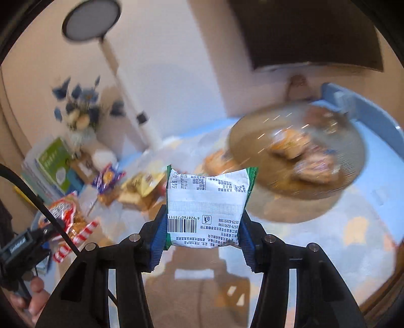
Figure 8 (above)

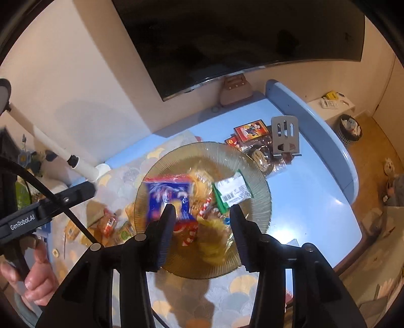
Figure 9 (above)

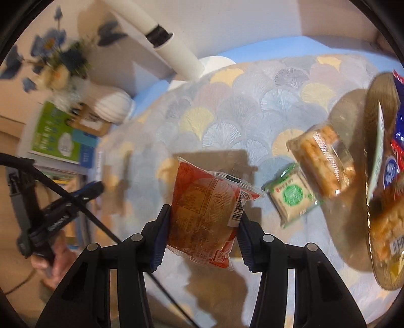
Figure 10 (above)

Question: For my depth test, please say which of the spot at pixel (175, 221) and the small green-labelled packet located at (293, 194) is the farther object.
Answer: The small green-labelled packet located at (293, 194).

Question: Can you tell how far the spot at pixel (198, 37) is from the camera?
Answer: 0.226 meters.

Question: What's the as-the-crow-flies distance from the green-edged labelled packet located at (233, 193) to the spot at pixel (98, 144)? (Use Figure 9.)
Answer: 0.450 meters.

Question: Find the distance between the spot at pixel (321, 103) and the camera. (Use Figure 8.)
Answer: 0.396 meters.

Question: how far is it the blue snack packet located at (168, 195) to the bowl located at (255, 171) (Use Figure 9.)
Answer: 0.161 meters.

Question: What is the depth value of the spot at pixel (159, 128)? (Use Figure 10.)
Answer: 0.277 meters.

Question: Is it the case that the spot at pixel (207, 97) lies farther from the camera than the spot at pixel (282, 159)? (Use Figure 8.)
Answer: Yes.

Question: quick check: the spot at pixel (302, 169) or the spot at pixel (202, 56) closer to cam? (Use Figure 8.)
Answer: The spot at pixel (302, 169).

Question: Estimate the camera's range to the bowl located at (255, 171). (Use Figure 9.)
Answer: 0.271 meters.

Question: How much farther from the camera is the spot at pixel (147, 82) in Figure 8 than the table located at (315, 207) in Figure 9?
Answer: 0.149 meters.

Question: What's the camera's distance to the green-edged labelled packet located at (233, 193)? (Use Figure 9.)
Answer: 0.281 meters.

